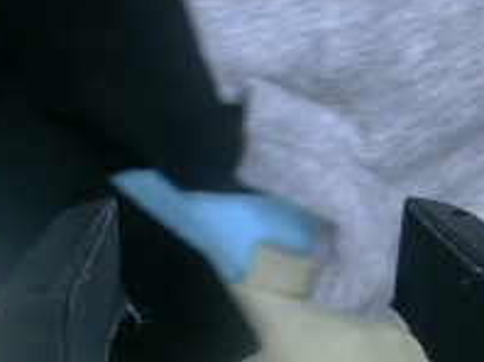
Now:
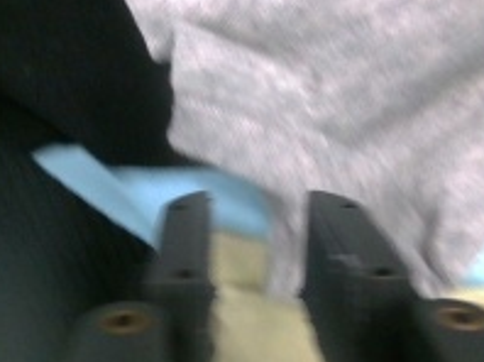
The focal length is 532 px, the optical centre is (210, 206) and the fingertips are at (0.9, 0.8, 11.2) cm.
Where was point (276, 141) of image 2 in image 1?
[331, 177]
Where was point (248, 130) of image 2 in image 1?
[308, 168]
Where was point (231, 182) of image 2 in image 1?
[283, 207]
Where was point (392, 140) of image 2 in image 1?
[424, 179]
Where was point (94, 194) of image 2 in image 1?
[162, 212]
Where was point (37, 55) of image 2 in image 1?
[124, 92]
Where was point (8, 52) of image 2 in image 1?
[97, 87]
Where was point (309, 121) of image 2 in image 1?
[359, 162]
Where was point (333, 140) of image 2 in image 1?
[377, 178]
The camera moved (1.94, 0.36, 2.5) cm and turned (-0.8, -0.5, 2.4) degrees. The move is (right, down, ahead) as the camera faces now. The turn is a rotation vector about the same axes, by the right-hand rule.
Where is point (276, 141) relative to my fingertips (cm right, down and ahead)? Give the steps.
Same point in image 1: (331, 177)
Lens distortion: small
With the camera's turn undone = (331, 177) rotated by (0.8, 0.5, -2.4) degrees = (335, 164)
Disparity in x = 335 - 276 = 59 px
Pixels from centre = 335 - 210 = 125 px
Depth = (focal length × move right - pixels from centre × move ahead) / disparity = (532 × 1.94 - 125 × 2.5) / 59 = (1032.08 - 312.5) / 59 = 719.58 / 59 = 12.2 cm
Right of the camera = (x - centre x) × depth / focal length = (276 - 210) × 12.2 / 532 = 1.5 cm
Down from the camera = (y - centre y) × depth / focal length = (141 - 206) × 12.2 / 532 = -1.5 cm
Offset = (right, down, depth) - fingertips = (1.5, -1.5, 12.2) - (0.9, 0.8, 11.2) = (0.6, -2.3, 1.0) cm
If I closed now, would that point be between the fingertips? no
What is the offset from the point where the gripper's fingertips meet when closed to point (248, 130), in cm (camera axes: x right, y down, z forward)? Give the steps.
Same point in image 1: (308, 168)
Lens distortion: small
With the camera's turn undone = (308, 168) rotated by (0.8, 0.5, -2.4) degrees = (311, 156)
Disparity in x = 311 - 248 = 63 px
Pixels from centre = 311 - 210 = 101 px
Depth = (focal length × move right - pixels from centre × move ahead) / disparity = (532 × 1.94 - 101 × 2.5) / 63 = (1032.08 - 252.5) / 63 = 779.58 / 63 = 12.4 cm
Right of the camera = (x - centre x) × depth / focal length = (248 - 210) × 12.4 / 532 = 0.9 cm
Down from the camera = (y - centre y) × depth / focal length = (130 - 206) × 12.4 / 532 = -1.8 cm
Offset = (right, down, depth) - fingertips = (0.9, -1.8, 12.4) - (0.9, 0.8, 11.2) = (0.0, -2.6, 1.2) cm
If I closed now, would that point be between the fingertips? no
